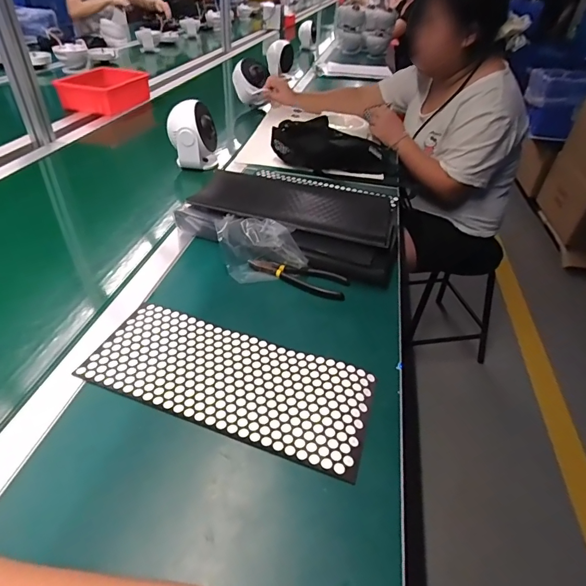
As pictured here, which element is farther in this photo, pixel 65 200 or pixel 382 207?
pixel 65 200

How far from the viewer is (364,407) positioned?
43.5 centimetres

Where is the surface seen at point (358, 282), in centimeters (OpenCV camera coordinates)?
(9.8, -1.6, 60.1)

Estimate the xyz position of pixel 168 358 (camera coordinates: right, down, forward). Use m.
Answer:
(-0.147, 0.077, 0.474)

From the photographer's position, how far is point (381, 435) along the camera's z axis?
0.415m

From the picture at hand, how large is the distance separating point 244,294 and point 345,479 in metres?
0.337

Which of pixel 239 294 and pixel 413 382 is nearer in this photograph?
pixel 239 294

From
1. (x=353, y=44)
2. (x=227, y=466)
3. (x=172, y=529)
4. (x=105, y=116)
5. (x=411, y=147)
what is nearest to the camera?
(x=172, y=529)

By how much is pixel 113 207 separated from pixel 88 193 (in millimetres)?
79

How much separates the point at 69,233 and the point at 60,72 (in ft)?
2.888

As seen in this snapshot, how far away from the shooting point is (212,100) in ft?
7.006

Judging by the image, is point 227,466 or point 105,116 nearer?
point 227,466

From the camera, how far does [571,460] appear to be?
116.3 centimetres

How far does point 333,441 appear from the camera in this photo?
0.402 meters

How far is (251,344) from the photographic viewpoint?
49.6 centimetres

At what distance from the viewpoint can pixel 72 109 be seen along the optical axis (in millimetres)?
1150

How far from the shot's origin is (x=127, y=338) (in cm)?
49.0

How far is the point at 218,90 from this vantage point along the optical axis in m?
2.126

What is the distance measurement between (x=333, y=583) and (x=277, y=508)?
2.79 inches

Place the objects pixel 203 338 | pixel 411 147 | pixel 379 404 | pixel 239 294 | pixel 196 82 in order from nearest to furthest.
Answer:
pixel 379 404
pixel 203 338
pixel 239 294
pixel 411 147
pixel 196 82

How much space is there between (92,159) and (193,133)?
20.45 inches

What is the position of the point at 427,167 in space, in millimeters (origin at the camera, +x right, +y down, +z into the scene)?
(344, -321, 1024)

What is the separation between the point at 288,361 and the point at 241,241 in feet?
0.754
